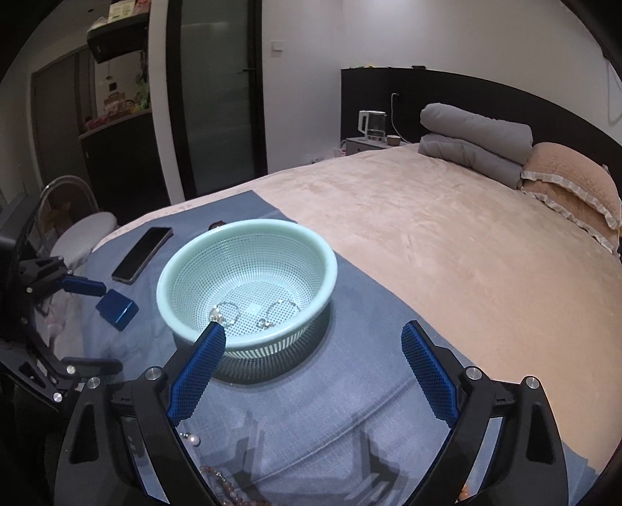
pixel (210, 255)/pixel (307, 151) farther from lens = pixel (307, 151)
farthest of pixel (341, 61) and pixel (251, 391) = pixel (341, 61)
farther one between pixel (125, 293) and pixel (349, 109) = pixel (349, 109)
